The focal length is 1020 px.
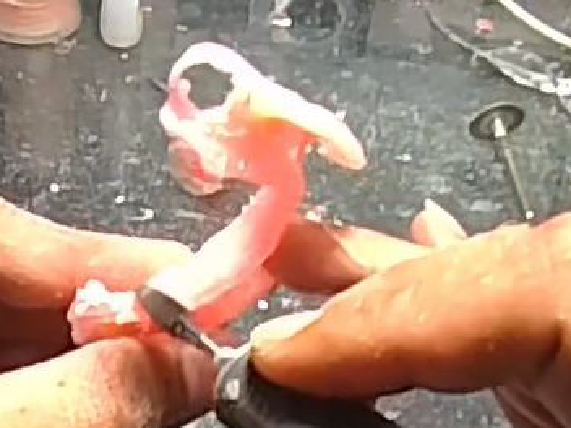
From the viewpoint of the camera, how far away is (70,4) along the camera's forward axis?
431 millimetres

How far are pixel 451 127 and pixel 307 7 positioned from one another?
0.338 feet

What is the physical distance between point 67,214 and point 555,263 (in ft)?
0.785

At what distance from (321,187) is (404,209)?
30 mm

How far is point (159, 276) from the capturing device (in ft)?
0.635

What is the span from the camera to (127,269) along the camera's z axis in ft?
0.629

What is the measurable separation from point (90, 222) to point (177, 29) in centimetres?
12.8

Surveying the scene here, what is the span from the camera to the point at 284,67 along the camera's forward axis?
43.5cm

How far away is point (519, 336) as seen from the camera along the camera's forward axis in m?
0.134

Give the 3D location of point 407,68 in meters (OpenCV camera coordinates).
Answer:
(0.052, -0.062, 0.443)

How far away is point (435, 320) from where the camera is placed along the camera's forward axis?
0.139m

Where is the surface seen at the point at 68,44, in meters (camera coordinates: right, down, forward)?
(-0.092, -0.072, 0.427)

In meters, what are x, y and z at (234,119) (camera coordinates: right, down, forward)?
(-0.008, -0.016, 0.167)

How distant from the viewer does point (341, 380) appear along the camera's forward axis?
5.77 inches

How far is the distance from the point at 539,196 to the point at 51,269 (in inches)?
9.43

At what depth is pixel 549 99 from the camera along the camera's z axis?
17.03 inches

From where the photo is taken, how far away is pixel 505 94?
43.5 cm
